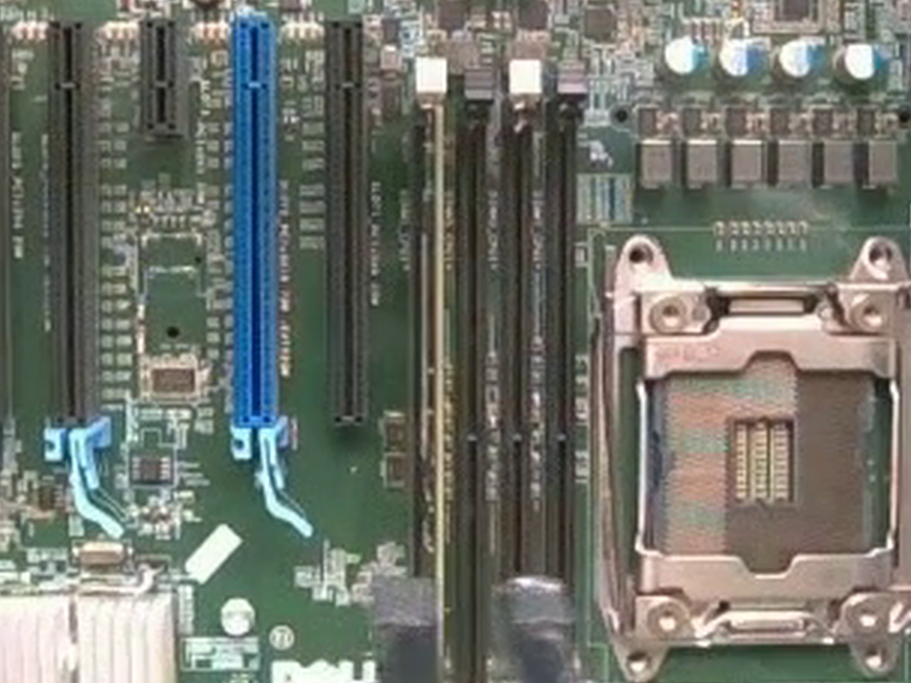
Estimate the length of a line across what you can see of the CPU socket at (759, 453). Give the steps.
True span ≈ 8.4 cm
Endpoints: (757, 284), (762, 647)
Span in the image = sqrt((762 - 757)^2 + (647 - 284)^2) = 363 px
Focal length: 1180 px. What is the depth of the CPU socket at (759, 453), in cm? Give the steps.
Distance from the camera = focal length * true span / span in the image = 1180 * 8.4 / 363 = 27.3 cm
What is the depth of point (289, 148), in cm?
27.1
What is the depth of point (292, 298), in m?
0.27
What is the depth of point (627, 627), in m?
0.27
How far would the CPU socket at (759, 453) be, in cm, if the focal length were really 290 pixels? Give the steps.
Distance from the camera = focal length * true span / span in the image = 290 * 8.4 / 363 = 6.7 cm
